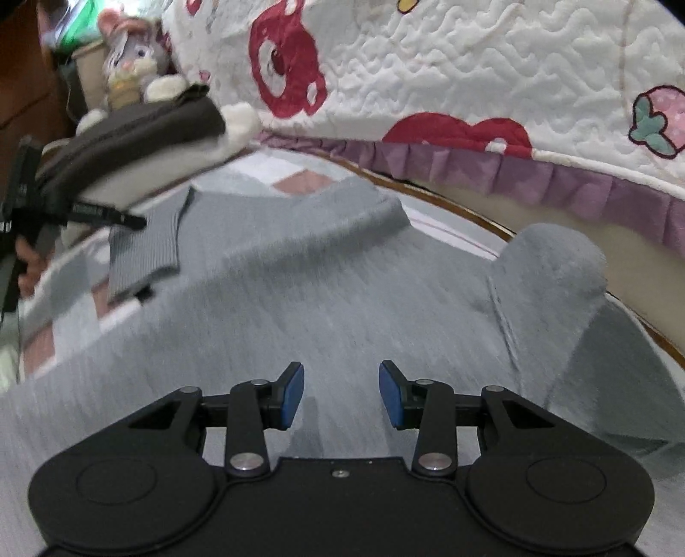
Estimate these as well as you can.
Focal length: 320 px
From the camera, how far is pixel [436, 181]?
I'd estimate 13.8 in.
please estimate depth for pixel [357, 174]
Looks like 16.2 in.
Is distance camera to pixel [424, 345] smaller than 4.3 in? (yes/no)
no
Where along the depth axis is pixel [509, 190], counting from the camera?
11.2 in or so.
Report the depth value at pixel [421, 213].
Its depth is about 13.4 in.
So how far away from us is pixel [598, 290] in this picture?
I'd say 6.4 in.
